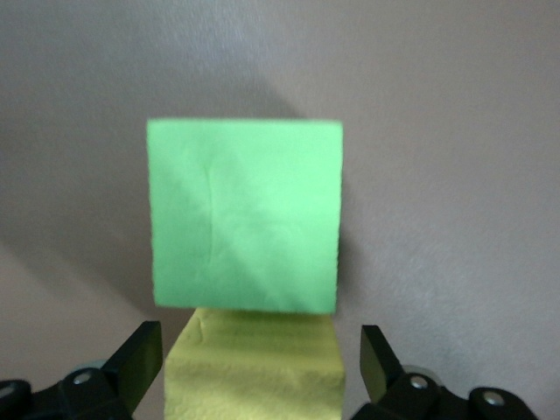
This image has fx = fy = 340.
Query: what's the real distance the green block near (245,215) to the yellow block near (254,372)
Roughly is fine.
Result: They're about 50 millimeters apart.
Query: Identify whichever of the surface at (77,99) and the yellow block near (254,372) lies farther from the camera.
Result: Looks like the surface at (77,99).
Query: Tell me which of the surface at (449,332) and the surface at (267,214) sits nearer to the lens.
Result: The closer one is the surface at (267,214).
